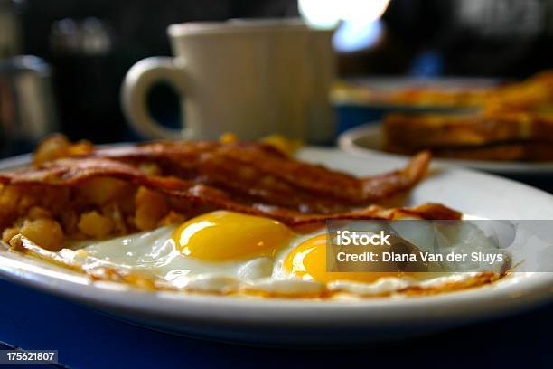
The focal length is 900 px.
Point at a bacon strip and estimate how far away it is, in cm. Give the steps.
Location: (271, 174)
Edge pixels: (95, 152), (417, 182)
Size in the image = √((417 - 95)² + (182 - 152)²) = 323 px
Actual size ≈ 13.1 cm
Distance from the camera = focal length × actual size / size in the image = 900 × 13.1 / 323 = 36.5 cm
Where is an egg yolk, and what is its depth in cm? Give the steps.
Location: (230, 236)
Edge pixels: (173, 238), (293, 234)
Size in the image = √((293 - 173)² + (238 - 234)²) = 120 px
Actual size ≈ 4.1 cm
Distance from the camera = focal length × actual size / size in the image = 900 × 4.1 / 120 = 30.7 cm
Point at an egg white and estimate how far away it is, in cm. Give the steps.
Location: (238, 273)
Edge pixels: (60, 259), (476, 273)
Size in the image = √((476 - 60)² + (273 - 259)²) = 416 px
Actual size ≈ 13.6 cm
Distance from the camera = focal length × actual size / size in the image = 900 × 13.6 / 416 = 29.4 cm
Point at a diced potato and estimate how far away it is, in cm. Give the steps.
Location: (60, 149)
Edge pixels: (34, 153), (92, 145)
Size in the image = √((92 - 34)² + (153 - 145)²) = 59 px
Actual size ≈ 2.5 cm
Distance from the camera = focal length × actual size / size in the image = 900 × 2.5 / 59 = 38.1 cm
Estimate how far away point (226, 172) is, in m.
0.361
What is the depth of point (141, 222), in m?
0.329
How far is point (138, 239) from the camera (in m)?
0.319
